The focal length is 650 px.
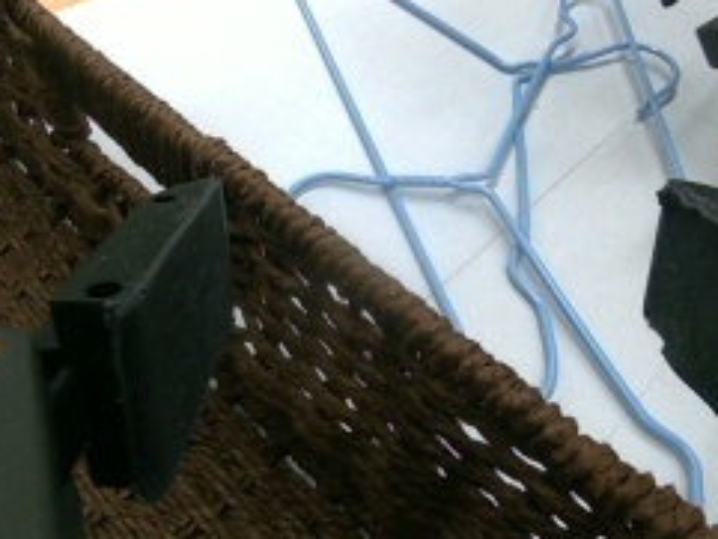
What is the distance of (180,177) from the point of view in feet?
0.58

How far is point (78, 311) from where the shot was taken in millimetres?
75

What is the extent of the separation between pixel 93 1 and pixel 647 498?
1.398 feet

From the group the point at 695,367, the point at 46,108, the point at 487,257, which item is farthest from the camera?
the point at 487,257

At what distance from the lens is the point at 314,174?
320mm

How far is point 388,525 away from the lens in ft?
0.64

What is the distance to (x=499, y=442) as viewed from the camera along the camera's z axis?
0.13 meters

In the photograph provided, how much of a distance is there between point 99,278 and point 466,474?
3.68 inches

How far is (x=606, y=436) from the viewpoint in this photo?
239 mm

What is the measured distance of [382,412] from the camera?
0.16 metres

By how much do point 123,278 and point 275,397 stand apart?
0.402 ft

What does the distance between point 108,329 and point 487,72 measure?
0.35 metres

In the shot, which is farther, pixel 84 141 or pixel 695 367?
pixel 84 141

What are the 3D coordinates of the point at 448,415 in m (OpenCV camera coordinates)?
(0.019, 0.031, 0.135)

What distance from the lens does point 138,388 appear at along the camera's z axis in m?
0.08

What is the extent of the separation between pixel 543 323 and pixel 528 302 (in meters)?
0.01

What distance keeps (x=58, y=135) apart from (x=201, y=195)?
16.5cm

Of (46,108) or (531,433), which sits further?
(46,108)

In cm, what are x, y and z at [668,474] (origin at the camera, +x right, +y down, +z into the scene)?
(11.4, 7.6, 23.0)

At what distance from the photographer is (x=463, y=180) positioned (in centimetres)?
32.2

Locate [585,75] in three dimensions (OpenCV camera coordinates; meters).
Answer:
(0.137, -0.117, 0.383)

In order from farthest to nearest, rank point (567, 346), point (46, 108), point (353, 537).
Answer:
point (567, 346) > point (46, 108) > point (353, 537)

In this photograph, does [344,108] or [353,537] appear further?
[344,108]
